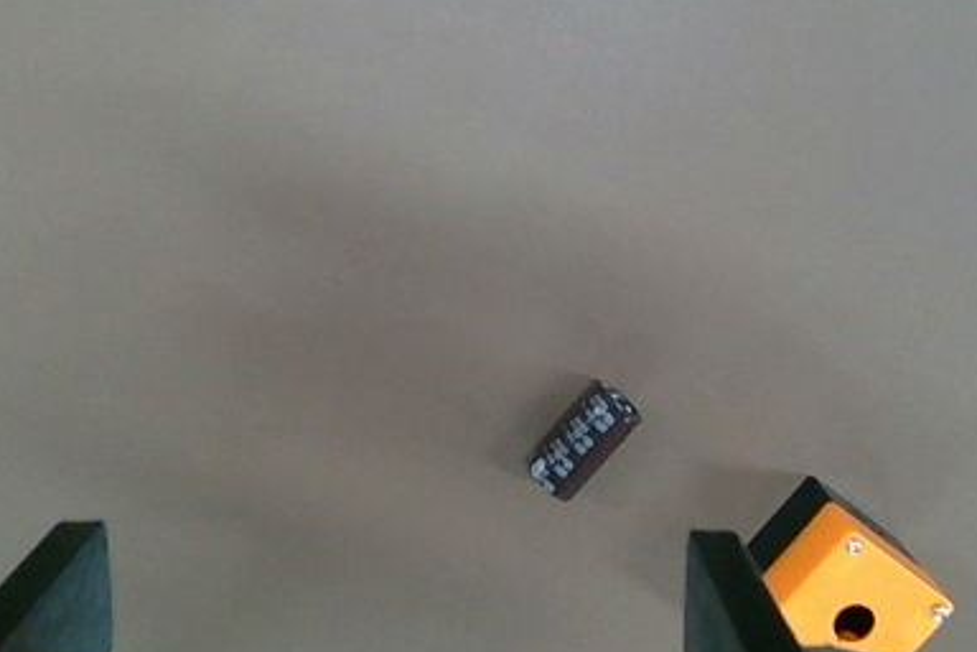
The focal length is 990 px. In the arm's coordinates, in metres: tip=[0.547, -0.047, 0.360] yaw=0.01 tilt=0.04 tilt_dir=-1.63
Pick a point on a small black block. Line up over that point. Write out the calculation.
Small black block: at (583, 441)
Where the gripper would land: (446, 203)
Offset right in the image ≈ 0.071 m
Offset up in the image ≈ -0.123 m
Image right, in the arm's axes = (cos(yaw), sin(yaw)) = (cos(0.01), sin(0.01)) = (1.000, 0.010)
Image up, in the arm's axes = (-sin(yaw), cos(yaw)) = (-0.010, 1.000)
Move = offset right × image right + offset up × image up = 0.071 × (1.000, 0.010) + (-0.123) × (-0.010, 1.000) = (0.072, -0.122) m
Target = tip + move = (0.547, -0.047) + (0.072, -0.122) = (0.619, -0.169) m
Distance to move = √(0.072² + (-0.122)²) = 0.142 m
Lined up before moving (within 0.02 m)? 0.142 ≥ 0.02, so no
